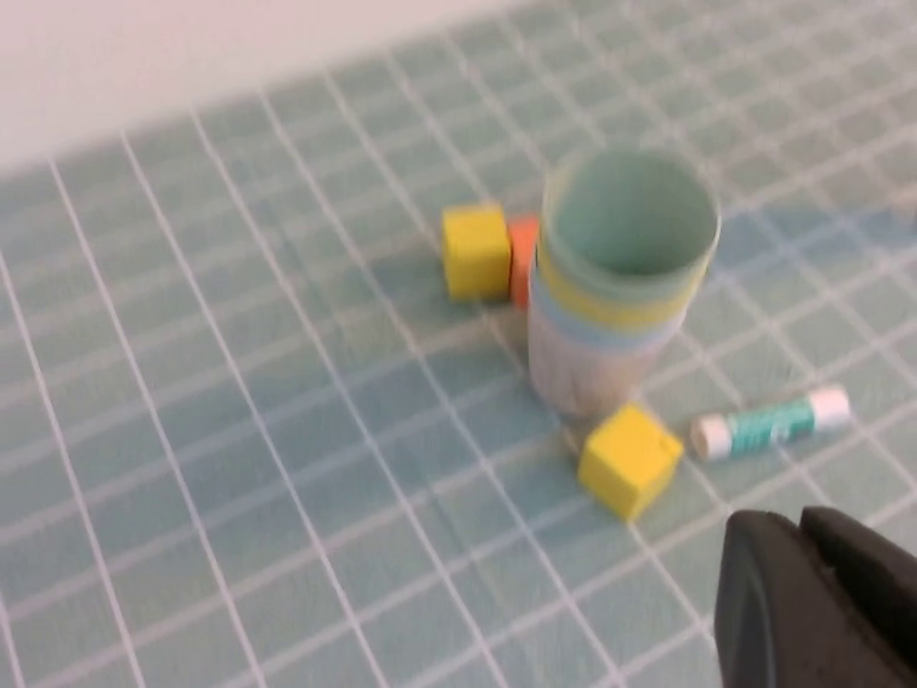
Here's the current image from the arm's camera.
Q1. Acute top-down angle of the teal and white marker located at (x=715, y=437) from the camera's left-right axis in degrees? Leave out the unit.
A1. 16

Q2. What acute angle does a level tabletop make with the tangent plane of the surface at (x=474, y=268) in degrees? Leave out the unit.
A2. 89

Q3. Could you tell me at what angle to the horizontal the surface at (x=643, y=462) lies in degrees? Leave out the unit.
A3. 3

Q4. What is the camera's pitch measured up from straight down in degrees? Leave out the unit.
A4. 35

